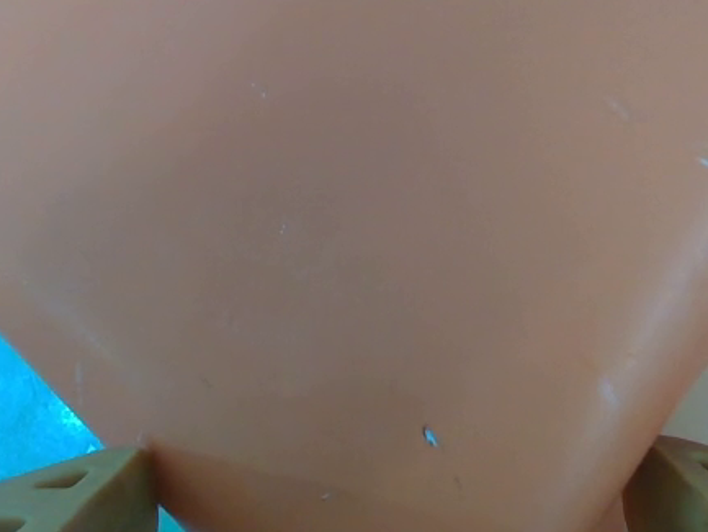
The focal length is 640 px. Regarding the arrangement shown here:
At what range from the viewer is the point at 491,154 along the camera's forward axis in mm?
81

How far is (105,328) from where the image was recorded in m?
0.103

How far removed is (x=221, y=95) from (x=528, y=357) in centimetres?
6.0

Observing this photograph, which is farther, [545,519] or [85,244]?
[85,244]

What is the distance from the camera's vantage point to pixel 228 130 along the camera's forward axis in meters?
0.097

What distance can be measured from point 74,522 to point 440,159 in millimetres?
62

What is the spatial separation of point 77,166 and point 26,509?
0.057 meters

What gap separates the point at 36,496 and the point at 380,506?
0.042 meters

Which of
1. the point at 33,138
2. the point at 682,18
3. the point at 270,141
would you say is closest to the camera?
the point at 682,18

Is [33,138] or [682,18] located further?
[33,138]

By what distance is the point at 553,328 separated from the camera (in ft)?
0.253

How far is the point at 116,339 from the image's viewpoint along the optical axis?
0.102 m

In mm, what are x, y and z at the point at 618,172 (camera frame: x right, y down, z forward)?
(32, -11, 75)

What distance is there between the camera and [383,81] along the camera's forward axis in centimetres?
8.8

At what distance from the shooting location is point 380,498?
0.084 metres

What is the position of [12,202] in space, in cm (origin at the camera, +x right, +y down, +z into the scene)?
(-6.1, -1.1, 11.5)

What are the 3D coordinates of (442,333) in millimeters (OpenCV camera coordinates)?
(11, 9, 82)

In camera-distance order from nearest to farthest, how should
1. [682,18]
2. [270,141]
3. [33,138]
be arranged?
[682,18] < [270,141] < [33,138]

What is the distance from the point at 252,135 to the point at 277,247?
18 mm

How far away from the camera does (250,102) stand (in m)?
0.096

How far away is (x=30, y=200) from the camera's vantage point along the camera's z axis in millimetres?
113

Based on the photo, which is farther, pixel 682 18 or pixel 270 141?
pixel 270 141
